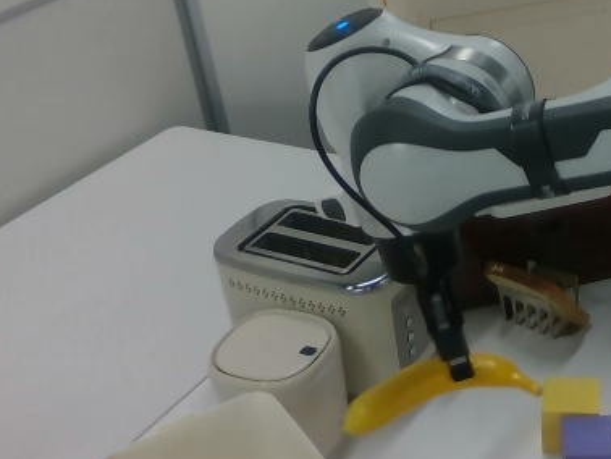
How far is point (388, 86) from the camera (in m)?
0.77
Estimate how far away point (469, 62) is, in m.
0.74
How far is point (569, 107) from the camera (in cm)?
63.6
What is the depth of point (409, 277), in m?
0.87
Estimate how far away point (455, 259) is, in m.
0.87
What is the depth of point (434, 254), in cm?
85.6
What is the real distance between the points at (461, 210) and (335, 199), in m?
0.21
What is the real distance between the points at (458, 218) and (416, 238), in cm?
17.6
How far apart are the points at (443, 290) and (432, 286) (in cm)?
1.1
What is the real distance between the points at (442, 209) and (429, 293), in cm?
19.6
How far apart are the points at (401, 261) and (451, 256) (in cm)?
4.5
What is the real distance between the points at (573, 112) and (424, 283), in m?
0.28
